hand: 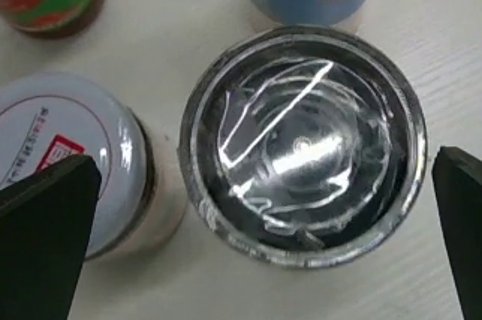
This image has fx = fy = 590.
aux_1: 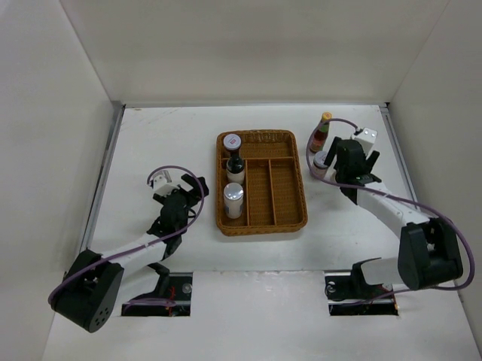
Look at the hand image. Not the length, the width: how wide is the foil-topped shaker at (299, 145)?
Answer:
6.1 cm
